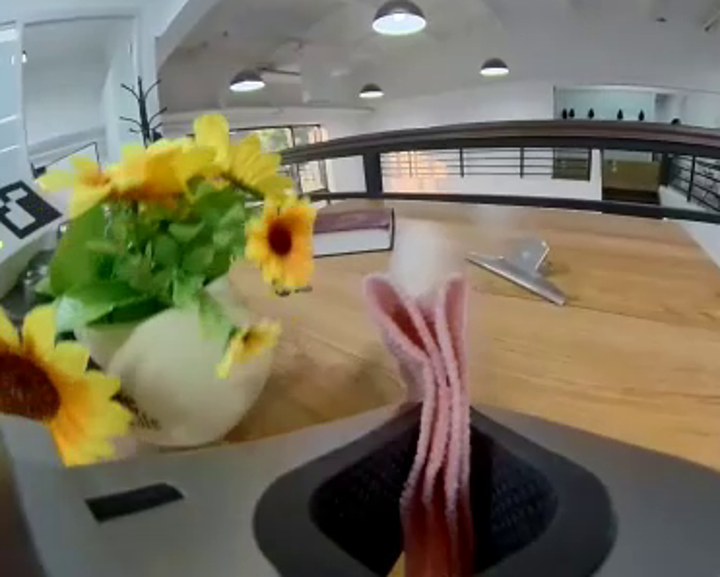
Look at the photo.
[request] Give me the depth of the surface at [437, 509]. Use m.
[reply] Around 0.085 m
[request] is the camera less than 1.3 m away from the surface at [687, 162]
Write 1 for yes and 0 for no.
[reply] 0
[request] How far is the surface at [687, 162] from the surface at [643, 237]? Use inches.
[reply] Around 202.9 in
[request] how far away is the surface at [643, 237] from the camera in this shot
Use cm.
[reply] Around 38.5 cm
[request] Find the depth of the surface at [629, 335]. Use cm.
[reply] Around 20.7 cm
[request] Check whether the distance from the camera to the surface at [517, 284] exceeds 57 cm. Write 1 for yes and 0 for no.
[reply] 0
